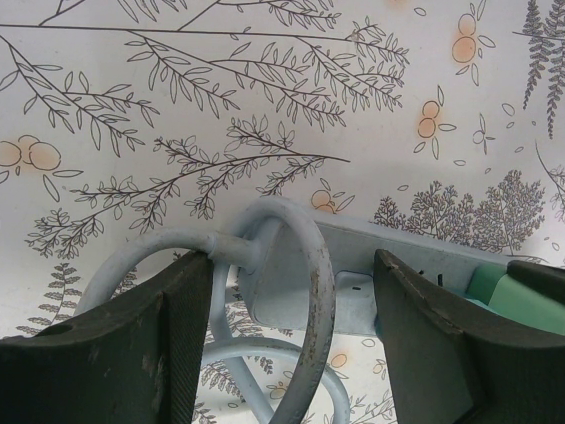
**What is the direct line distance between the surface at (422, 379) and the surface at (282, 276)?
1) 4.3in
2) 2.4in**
2

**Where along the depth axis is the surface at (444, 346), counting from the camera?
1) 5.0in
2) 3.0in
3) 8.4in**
2

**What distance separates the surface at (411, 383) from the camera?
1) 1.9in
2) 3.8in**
2

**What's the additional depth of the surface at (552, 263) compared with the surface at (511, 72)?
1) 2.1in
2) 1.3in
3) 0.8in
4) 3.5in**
1

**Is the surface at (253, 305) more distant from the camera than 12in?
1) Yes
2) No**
2

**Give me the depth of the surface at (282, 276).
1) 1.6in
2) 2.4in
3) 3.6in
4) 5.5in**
4

